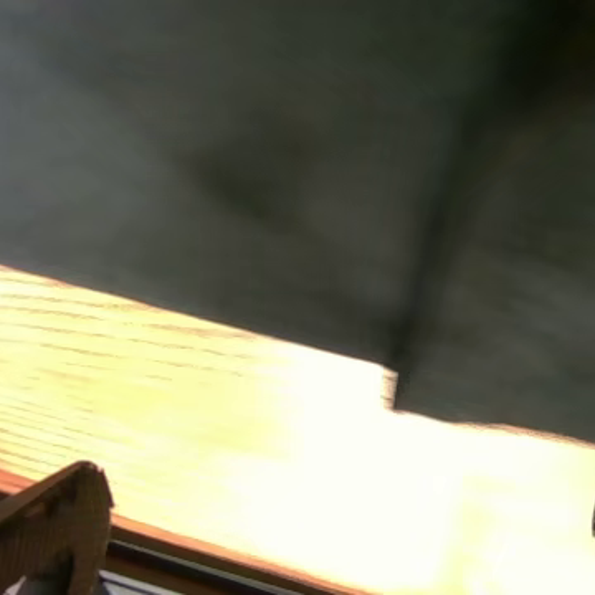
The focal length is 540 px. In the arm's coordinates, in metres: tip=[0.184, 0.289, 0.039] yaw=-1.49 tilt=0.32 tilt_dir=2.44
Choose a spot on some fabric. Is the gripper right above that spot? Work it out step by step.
Fabric: at (531, 199)
Going straight down, the gripper lands at: (396, 324)
Error right in the image ~ 0.025 m
Error up in the image ~ 0.037 m
Image right, in the arm's axes = (cos(yaw), sin(yaw)) = (cos(-1.49), sin(-1.49)) = (0.081, -0.997)
Image up, in the arm's axes = (-sin(yaw), cos(yaw)) = (0.997, 0.081)
Move = error right * image right + error up * image up = 0.025 * (0.081, -0.997) + 0.037 * (0.997, 0.081) = (0.039, -0.022) m
Target = tip + move = (0.184, 0.289) + (0.039, -0.022) = (0.223, 0.267) m
Length of the move = sqrt(0.039**2 + (-0.022)**2) = 0.045 m
Lined up (within 0.02 m)? 0.045 >= 0.02, so no
